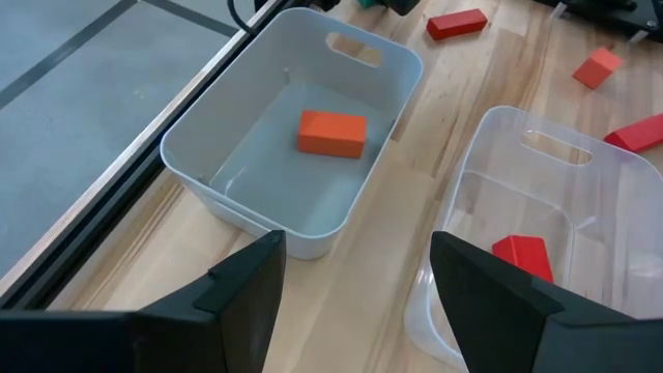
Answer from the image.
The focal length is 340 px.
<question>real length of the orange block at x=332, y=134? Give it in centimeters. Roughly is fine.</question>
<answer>6</answer>
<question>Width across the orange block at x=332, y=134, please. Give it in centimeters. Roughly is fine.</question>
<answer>4</answer>
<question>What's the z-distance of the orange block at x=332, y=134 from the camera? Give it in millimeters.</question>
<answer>304</answer>
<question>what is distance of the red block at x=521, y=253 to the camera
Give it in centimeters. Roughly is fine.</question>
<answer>26</answer>
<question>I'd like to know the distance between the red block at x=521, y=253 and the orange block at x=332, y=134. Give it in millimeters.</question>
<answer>186</answer>
